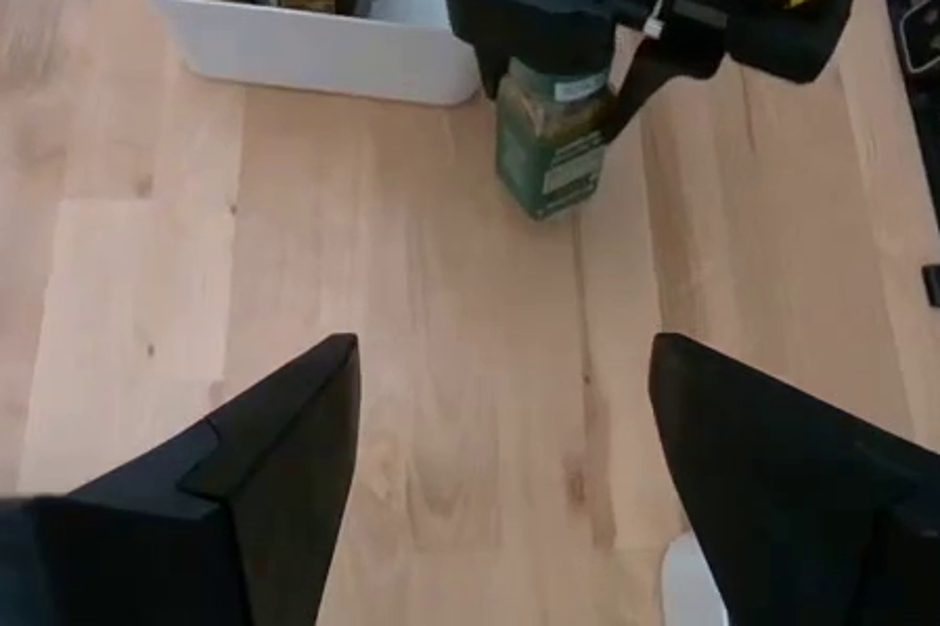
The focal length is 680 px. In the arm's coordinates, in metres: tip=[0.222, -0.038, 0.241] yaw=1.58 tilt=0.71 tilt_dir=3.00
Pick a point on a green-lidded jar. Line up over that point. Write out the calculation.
Green-lidded jar: pixel (551, 145)
Going straight down, the gripper lands at: (402, 462)
Offset right in the picture ≈ 0.059 m
Offset up in the picture ≈ 0.131 m
Picture right, in the arm's axes = (cos(yaw), sin(yaw)) = (cos(1.58), sin(1.58)) = (-0.009, 1.000)
Picture up, in the arm's axes = (-sin(yaw), cos(yaw)) = (-1.000, -0.009)
Move = offset right * picture right + offset up * picture up = 0.059 * (-0.009, 1.000) + 0.131 * (-1.000, -0.009) = (-0.132, 0.058) m
New position = tip + move = (0.222, -0.038) + (-0.132, 0.058) = (0.090, 0.020) m
Length of the move = sqrt((-0.132)^2 + 0.058^2) = 0.144 m
Lined up already (within 0.02 m)? 0.144 >= 0.02, so no
